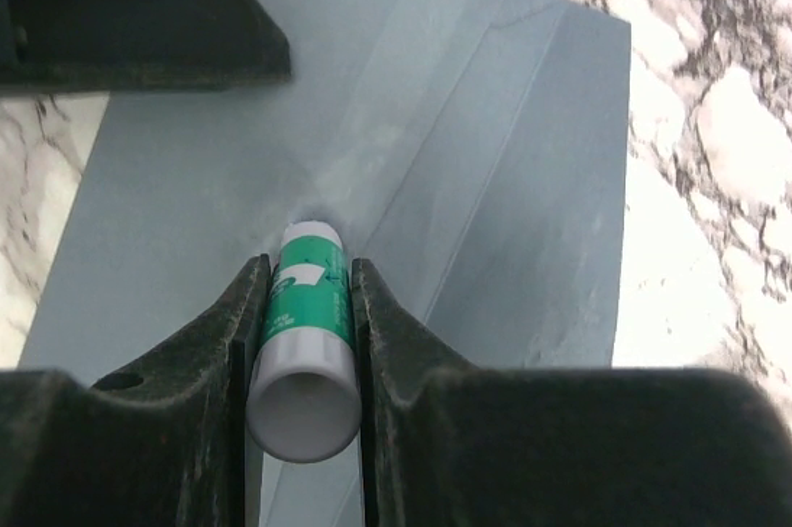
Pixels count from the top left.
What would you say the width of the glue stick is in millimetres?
around 17 millimeters
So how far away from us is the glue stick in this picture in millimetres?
around 99 millimeters
